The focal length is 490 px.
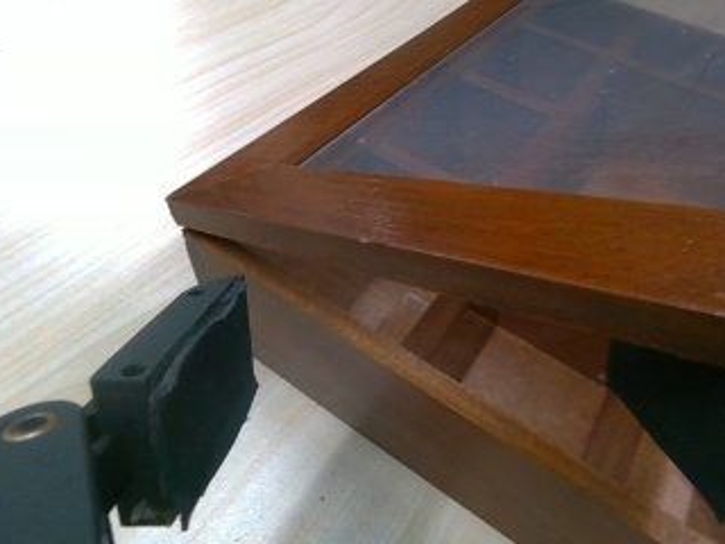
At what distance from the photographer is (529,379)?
17.3 cm

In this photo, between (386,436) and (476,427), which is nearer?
(476,427)

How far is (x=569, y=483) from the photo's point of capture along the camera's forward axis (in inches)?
3.85

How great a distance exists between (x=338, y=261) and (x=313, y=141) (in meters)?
0.072

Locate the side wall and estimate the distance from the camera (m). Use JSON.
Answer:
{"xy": [379, 418], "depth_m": 0.142}

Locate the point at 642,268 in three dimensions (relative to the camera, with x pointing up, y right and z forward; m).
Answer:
(0.000, 0.040, 0.069)

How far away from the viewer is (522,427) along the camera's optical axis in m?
0.103

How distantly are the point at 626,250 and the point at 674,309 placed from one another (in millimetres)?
14

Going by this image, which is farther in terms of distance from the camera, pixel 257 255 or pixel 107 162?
pixel 107 162

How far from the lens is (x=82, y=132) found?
0.812 feet

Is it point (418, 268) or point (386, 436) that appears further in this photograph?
point (386, 436)

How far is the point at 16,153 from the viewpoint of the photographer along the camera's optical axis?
0.235 m

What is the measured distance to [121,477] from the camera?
2.68 inches

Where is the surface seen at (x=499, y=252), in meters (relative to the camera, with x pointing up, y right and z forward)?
(0.003, 0.022, 0.079)

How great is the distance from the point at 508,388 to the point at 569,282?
4.36 inches

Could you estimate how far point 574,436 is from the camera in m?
0.160

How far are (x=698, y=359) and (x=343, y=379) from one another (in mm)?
95

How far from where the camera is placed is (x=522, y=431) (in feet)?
0.335
